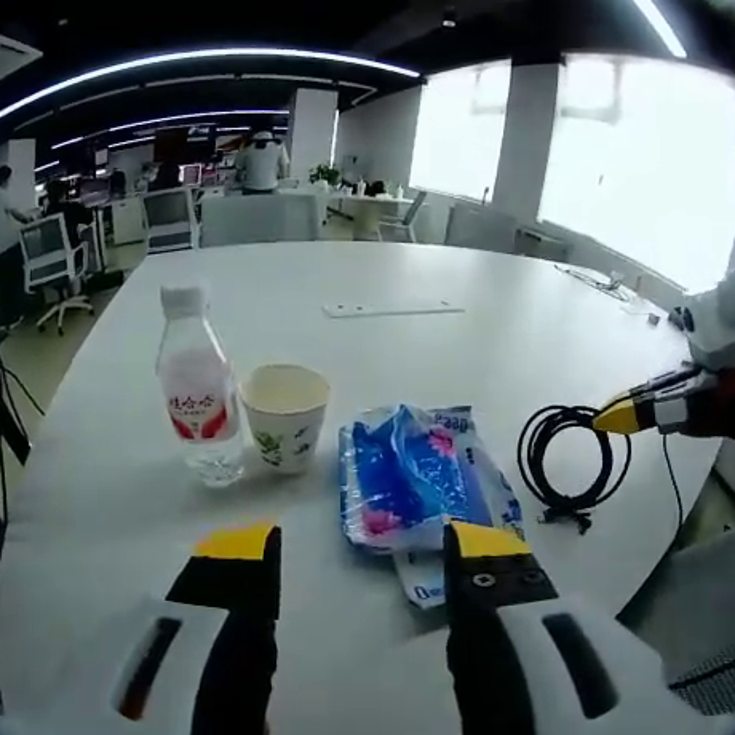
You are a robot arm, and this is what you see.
Prompt: Suppose the image were accidentally flipped horizontally. Would the paper cup then show up to the left or right of the blue tissue pack?
Response: Right.

Prompt: Reading this image like a line of English text, which would you reach first, the blue tissue pack or the paper cup?
Response: The paper cup.

